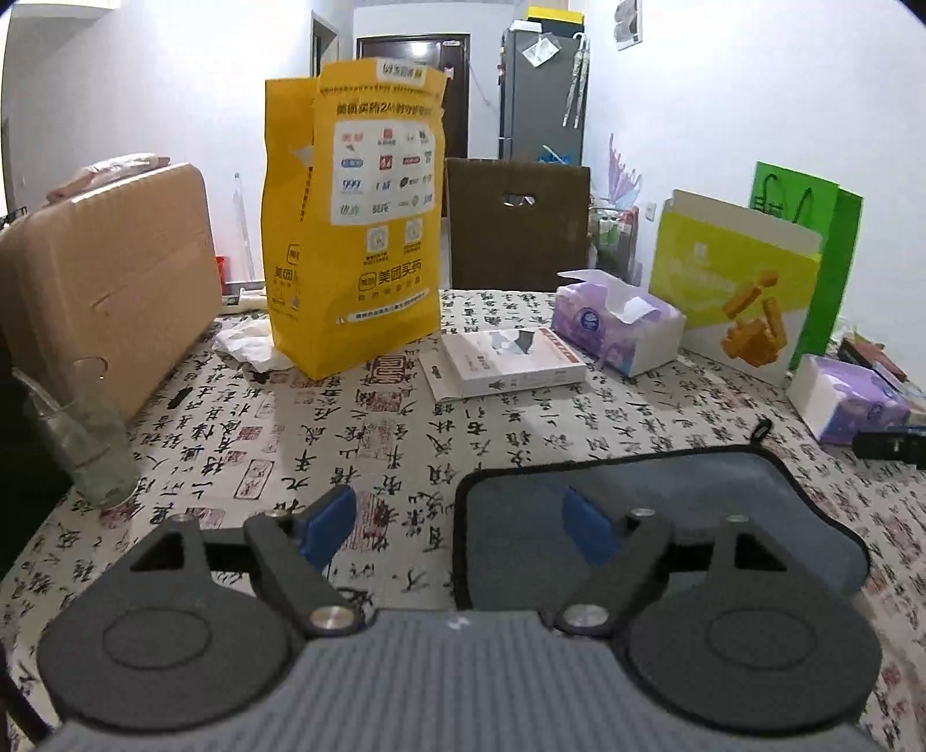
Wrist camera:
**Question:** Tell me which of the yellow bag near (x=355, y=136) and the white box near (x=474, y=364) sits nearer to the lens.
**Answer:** the yellow bag

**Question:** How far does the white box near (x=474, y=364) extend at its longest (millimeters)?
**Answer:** approx. 159 millimetres

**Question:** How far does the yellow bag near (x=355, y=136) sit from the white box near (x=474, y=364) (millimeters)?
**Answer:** approx. 243 millimetres

